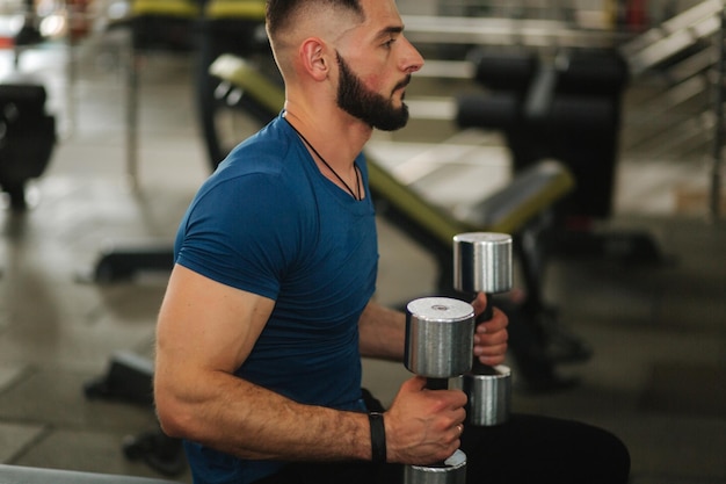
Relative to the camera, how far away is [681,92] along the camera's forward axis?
7.35 metres

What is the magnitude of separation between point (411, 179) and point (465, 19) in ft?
10.2

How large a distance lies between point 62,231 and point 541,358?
2.27 metres

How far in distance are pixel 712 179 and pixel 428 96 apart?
3.31 m

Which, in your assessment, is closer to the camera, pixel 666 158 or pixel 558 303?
pixel 558 303

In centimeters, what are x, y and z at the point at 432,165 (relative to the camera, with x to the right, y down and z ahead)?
(36, -39, 540)

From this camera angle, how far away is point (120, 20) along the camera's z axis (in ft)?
14.3

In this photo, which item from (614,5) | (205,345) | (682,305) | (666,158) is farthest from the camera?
(614,5)

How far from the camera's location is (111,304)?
3.49 metres

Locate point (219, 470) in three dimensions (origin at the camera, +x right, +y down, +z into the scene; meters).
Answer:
(-0.19, 0.30, 1.38)

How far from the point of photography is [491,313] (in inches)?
61.9

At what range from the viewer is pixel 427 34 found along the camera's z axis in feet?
28.2

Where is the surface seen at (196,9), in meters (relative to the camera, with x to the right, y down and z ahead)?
(-0.71, -1.00, 4.50)

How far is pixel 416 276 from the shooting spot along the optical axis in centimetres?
386

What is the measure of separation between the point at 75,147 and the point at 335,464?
15.2 ft

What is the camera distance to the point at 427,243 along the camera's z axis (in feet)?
9.32

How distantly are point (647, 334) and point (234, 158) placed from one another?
2.25 metres

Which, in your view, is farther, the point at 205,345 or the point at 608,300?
the point at 608,300

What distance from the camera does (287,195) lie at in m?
1.30

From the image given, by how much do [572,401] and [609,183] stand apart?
55.4 inches

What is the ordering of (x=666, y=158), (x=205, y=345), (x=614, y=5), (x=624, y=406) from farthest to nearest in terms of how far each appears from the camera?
(x=614, y=5) → (x=666, y=158) → (x=624, y=406) → (x=205, y=345)

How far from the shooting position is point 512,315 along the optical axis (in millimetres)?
2822

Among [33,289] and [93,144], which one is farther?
[93,144]
